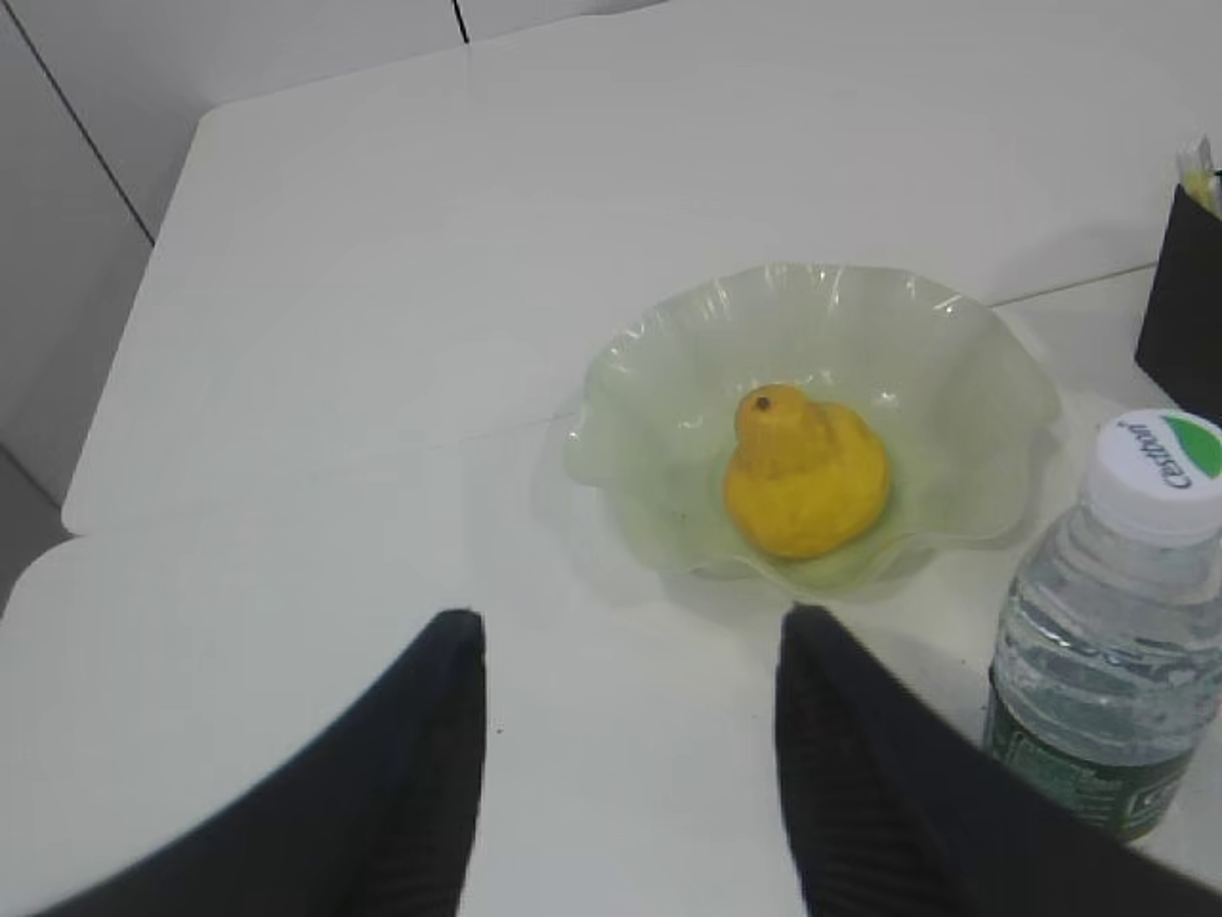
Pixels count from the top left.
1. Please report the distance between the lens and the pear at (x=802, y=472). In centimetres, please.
39.9 centimetres.
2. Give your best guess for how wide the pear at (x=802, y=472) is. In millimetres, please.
70 millimetres.
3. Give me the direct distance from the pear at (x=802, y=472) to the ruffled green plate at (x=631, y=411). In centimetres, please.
11.6 centimetres.
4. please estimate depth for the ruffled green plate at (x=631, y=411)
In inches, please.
19.2 inches.
